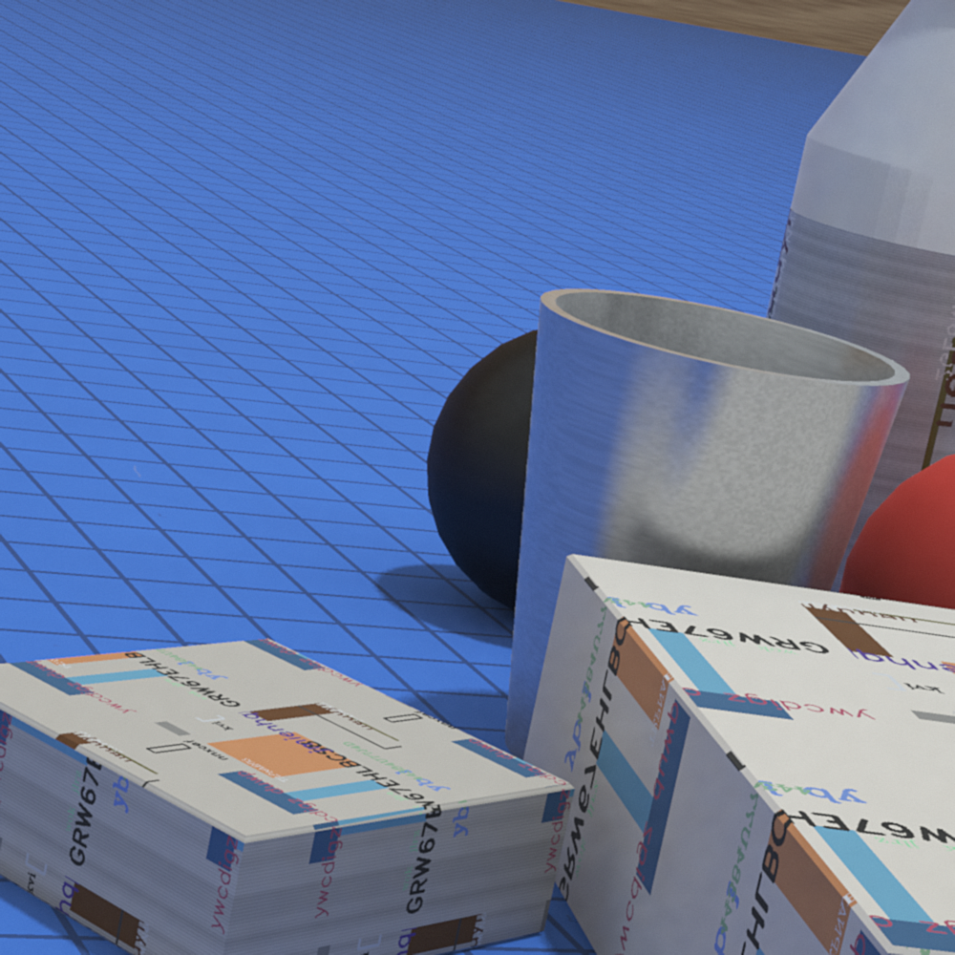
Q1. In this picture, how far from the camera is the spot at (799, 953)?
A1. approx. 41.0 cm

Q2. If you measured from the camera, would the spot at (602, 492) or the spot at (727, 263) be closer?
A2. the spot at (602, 492)

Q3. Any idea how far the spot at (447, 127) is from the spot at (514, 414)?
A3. approx. 115.9 cm

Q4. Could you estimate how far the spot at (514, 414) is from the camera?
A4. approx. 68.0 cm

